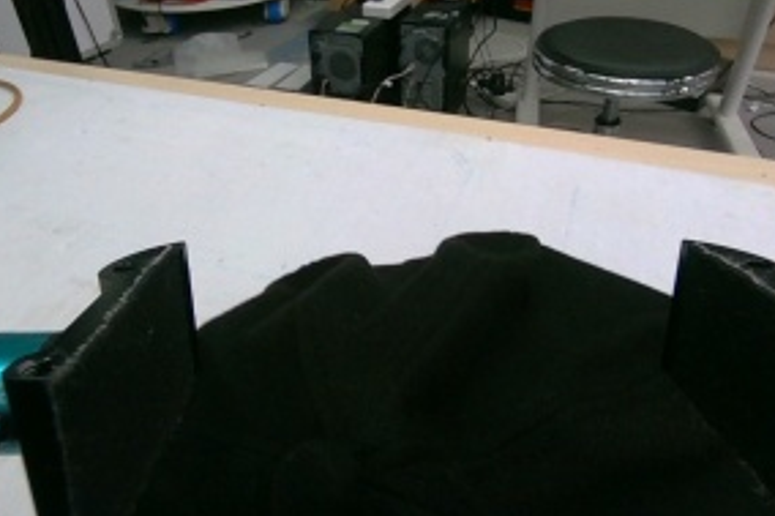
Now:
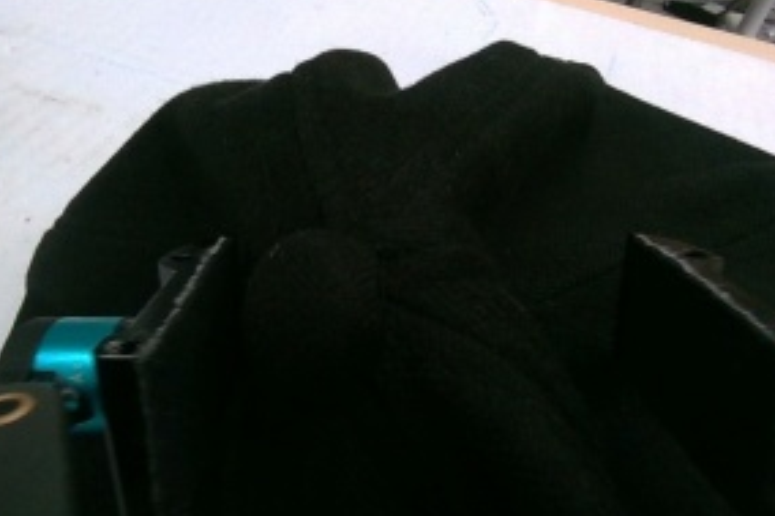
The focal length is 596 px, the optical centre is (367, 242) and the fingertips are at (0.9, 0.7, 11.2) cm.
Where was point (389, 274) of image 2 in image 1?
[363, 467]
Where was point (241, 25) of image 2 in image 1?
[254, 201]
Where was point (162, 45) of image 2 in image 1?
[189, 227]
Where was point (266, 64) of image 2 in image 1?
[277, 234]
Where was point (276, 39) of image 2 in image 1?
[285, 210]
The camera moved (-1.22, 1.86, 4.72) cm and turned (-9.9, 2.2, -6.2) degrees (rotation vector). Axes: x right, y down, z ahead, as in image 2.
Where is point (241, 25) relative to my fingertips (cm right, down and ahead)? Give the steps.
In image 1: (254, 201)
Lens distortion: small
Corrected for the turn = (254, 201) rotated by (9.9, -2.2, 6.2) degrees = (237, 81)
Shift in y = 81 - 25 = 56 px
Pixels from centre = 81 - 242 = -161 px
Depth = (focal length * move down - pixels from centre * move ahead) / shift = (596 * 1.86 - (-161) * 4.72) / 56 = (1108.56 - (-759.92)) / 56 = 1868.48 / 56 = 33.4 cm
Right of the camera = (x - centre x) * depth / focal length = (241 - 367) * 33.4 / 596 = -7.1 cm
Down from the camera = (y - centre y) * depth / focal length = (25 - 242) * 33.4 / 596 = -12.2 cm
From the fingertips = (right, down, depth) - fingertips = (-7.1, -12.2, 33.4) - (0.9, 0.7, 11.2) = (-8.0, -12.9, 22.2) cm
If I closed now, would that point be between the fingertips? no
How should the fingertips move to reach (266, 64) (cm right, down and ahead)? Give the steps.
In image 1: (277, 234)
Lens distortion: small
Corrected for the turn = (277, 234) rotated by (9.9, -2.2, 6.2) degrees = (259, 118)
Shift in y = 118 - 64 = 54 px
Pixels from centre = 118 - 242 = -124 px
Depth = (focal length * move down - pixels from centre * move ahead) / shift = (596 * 1.86 - (-124) * 4.72) / 54 = (1108.56 - (-585.28)) / 54 = 1693.84 / 54 = 31.4 cm
Right of the camera = (x - centre x) * depth / focal length = (266 - 367) * 31.4 / 596 = -5.3 cm
Down from the camera = (y - centre y) * depth / focal length = (64 - 242) * 31.4 / 596 = -9.4 cm
From the fingertips = (right, down, depth) - fingertips = (-5.3, -9.4, 31.4) - (0.9, 0.7, 11.2) = (-6.2, -10.1, 20.2) cm
If I closed now, would that point be between the fingertips? no
